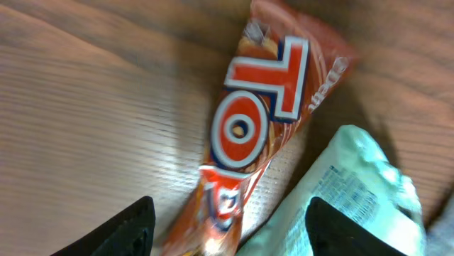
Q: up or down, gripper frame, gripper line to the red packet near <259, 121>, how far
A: 3.2 centimetres up
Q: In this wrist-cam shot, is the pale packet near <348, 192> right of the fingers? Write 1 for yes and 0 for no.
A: 1
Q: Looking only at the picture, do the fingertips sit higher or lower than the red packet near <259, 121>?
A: lower
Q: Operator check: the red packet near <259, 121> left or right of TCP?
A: right
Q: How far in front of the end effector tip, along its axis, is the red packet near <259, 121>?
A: 1.7 centimetres
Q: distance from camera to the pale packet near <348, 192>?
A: 9.5 centimetres
